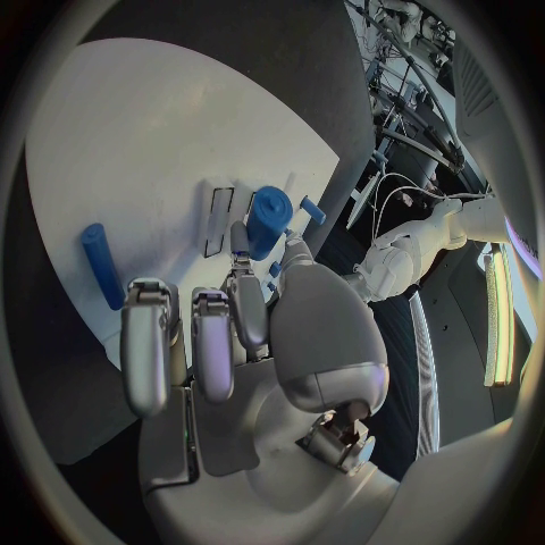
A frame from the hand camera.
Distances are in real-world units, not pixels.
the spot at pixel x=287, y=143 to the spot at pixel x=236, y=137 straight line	6.8 cm
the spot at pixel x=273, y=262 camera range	29.7 cm
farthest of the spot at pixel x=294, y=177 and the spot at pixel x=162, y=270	the spot at pixel x=294, y=177
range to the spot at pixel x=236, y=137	9.8 cm
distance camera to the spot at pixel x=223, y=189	10.3 cm
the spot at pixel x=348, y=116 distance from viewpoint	19.3 cm
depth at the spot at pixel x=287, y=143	14.2 cm
